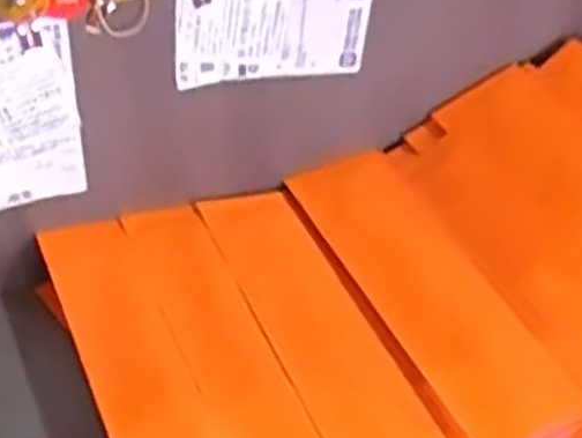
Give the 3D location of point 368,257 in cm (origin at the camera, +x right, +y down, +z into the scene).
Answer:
(5.5, 2.7, 63.9)

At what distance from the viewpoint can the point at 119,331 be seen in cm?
56.7

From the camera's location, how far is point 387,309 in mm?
613

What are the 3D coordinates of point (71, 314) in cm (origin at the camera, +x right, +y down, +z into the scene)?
(-14.1, 6.2, 57.9)

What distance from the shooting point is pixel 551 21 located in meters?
0.71

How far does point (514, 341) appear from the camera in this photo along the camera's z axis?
59.1 cm

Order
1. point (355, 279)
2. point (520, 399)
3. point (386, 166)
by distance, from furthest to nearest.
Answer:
point (386, 166) > point (355, 279) > point (520, 399)

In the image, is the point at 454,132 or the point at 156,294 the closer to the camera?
the point at 156,294

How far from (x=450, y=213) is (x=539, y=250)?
0.07 m

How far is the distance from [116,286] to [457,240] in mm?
242

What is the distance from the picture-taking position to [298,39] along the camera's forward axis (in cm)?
60.9

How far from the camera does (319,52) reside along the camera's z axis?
0.62 meters

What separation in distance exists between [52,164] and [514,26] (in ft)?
1.19

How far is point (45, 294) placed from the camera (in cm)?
63.6

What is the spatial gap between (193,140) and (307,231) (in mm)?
104

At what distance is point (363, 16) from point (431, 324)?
8.33 inches

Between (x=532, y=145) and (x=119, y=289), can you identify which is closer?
(x=119, y=289)

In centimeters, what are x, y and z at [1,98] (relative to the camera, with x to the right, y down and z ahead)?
(-17.4, -7.2, 55.1)

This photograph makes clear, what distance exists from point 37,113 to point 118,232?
0.10m

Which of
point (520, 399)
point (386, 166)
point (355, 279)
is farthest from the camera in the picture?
point (386, 166)

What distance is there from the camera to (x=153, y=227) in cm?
63.5

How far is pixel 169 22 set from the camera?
0.57m

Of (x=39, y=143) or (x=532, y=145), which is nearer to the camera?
(x=39, y=143)
